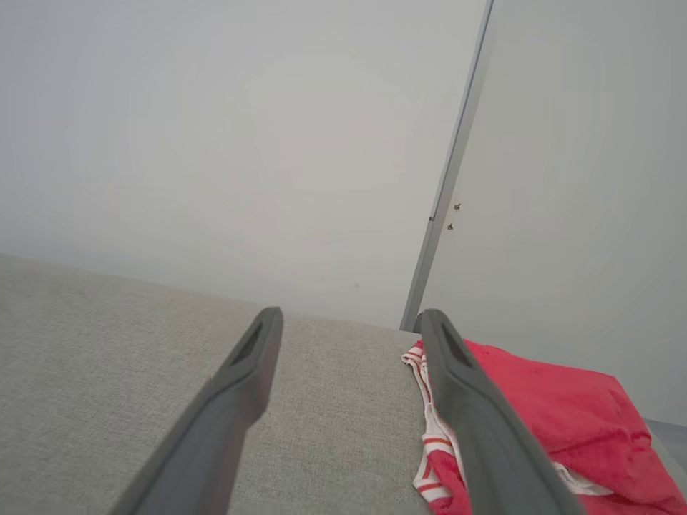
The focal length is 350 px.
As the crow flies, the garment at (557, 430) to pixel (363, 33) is 0.532 metres.
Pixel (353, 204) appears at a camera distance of 0.594 metres.
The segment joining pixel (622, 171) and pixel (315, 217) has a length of 0.528 metres.
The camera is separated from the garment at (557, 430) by 0.241 metres.
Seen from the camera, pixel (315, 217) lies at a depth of 0.607 metres.
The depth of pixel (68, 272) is 0.422 metres.
